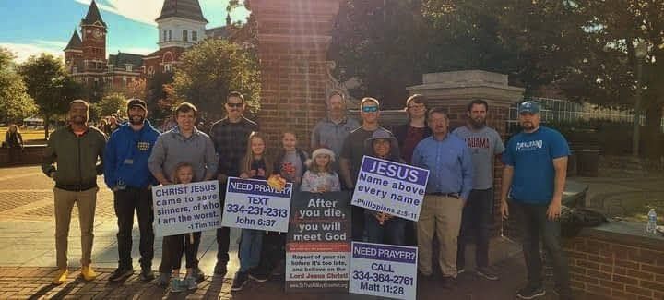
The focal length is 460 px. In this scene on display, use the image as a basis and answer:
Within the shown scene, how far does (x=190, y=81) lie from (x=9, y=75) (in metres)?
10.8

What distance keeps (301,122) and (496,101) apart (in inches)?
99.6

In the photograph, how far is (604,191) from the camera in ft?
42.3

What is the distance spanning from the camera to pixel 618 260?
446 centimetres

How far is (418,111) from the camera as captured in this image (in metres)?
4.97

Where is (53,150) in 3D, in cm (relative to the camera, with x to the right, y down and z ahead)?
(-295, 1, 488)

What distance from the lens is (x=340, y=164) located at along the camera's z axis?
4914mm

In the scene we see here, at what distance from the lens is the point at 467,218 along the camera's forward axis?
17.4ft

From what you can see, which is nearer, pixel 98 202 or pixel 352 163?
pixel 352 163

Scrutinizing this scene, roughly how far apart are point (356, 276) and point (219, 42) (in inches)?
1327

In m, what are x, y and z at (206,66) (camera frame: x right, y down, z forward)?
(-9.14, -6.09, 33.38)

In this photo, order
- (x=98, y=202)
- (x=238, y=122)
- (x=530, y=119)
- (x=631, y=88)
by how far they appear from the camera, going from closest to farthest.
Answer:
(x=530, y=119) < (x=238, y=122) < (x=98, y=202) < (x=631, y=88)

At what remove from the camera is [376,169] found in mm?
4551

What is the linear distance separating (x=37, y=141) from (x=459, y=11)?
36.3 meters

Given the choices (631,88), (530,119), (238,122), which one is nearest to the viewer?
(530,119)

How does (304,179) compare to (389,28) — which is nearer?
(304,179)

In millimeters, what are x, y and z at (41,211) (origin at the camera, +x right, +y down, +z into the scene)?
(-5548, 1182, 8797)

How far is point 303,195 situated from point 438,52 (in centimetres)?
1783

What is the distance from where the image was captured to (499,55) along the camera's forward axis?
71.5ft

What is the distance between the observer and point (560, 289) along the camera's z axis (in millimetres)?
4426

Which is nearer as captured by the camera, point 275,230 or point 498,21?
point 275,230

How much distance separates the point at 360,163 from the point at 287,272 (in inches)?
52.8

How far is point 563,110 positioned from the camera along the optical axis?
37781mm
